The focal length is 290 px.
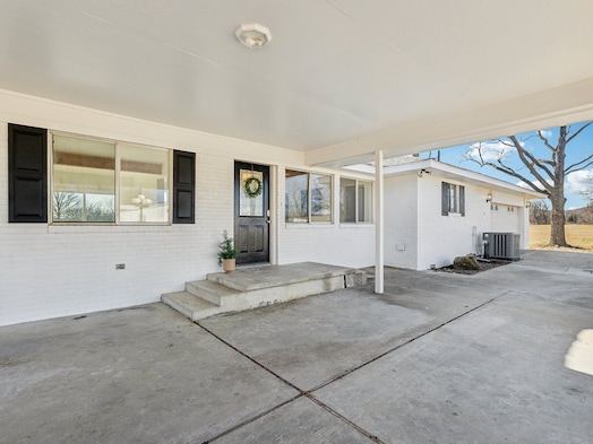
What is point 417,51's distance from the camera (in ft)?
8.97

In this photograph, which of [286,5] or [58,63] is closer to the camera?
[286,5]

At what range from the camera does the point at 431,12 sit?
7.36 feet

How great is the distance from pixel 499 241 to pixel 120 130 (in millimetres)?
11508

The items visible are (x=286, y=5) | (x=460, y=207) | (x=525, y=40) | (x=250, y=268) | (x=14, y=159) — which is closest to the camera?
(x=286, y=5)

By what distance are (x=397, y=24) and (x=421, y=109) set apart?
197 centimetres

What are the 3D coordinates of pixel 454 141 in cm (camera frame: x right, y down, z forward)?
(247, -126, 468)

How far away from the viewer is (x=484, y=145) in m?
19.1

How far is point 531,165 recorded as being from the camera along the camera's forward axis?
16.7 metres

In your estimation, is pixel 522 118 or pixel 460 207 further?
pixel 460 207

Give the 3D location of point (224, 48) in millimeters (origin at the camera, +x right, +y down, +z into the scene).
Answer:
(-652, -1570, 2641)

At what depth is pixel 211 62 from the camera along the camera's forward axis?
2.88m

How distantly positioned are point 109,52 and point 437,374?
4.13 metres

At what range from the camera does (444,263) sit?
8.94 m

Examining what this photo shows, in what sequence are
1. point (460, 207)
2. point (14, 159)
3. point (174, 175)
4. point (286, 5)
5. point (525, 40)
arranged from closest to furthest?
point (286, 5) < point (525, 40) < point (14, 159) < point (174, 175) < point (460, 207)

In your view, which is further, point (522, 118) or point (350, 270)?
point (350, 270)

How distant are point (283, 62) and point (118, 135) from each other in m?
2.96

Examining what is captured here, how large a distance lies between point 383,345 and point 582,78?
356 centimetres

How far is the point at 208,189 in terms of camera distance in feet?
17.3

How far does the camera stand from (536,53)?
9.08 feet

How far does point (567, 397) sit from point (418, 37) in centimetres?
307

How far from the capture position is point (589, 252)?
12760 mm

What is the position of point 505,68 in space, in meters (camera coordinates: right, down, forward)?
(2.10, -1.55, 3.03)
